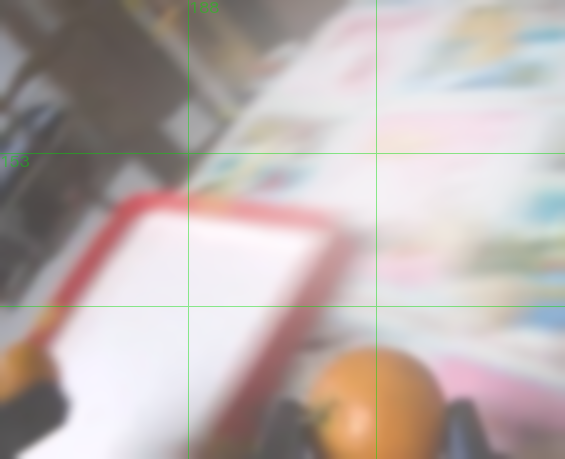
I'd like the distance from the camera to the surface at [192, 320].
12.3 inches

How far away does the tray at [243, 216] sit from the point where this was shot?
13.1 inches

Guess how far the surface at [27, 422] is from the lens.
7.0 inches

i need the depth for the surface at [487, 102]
11.3 inches

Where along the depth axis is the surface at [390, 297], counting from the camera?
9.3 inches

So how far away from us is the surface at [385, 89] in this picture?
14.7 inches

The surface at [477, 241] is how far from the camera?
8.8 inches

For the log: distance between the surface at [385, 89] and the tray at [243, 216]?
5.7 inches

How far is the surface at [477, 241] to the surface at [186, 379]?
6.8 inches

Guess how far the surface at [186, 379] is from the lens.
11.0 inches

